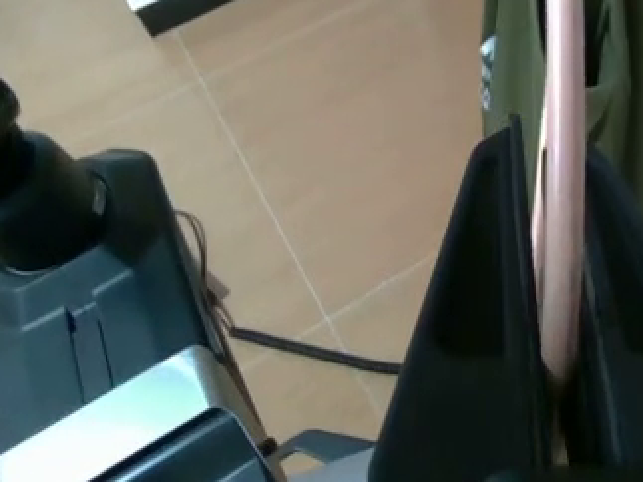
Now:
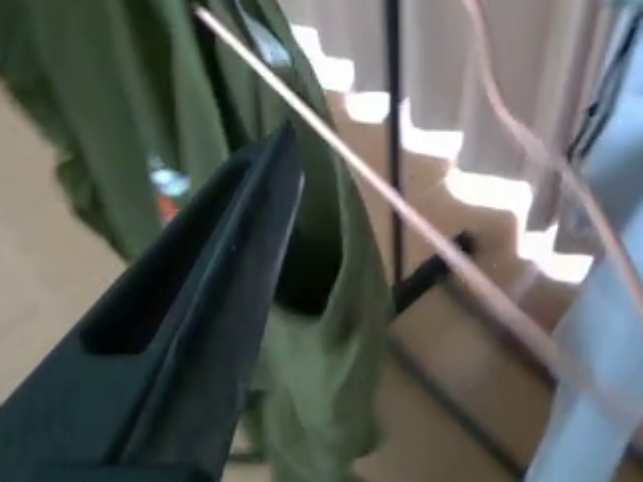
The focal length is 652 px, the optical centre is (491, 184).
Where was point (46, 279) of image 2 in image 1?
[275, 198]
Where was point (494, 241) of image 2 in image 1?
out of view
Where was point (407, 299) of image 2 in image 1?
hidden
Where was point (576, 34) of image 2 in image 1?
out of view
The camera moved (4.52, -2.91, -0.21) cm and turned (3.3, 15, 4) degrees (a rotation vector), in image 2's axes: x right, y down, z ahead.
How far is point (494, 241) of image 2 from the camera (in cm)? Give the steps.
Same point in image 1: out of view, so can't triangulate
Depth by eye: about 122.4 cm
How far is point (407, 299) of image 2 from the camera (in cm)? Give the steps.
Same point in image 1: hidden, so can't triangulate
Depth by eye: about 114.8 cm
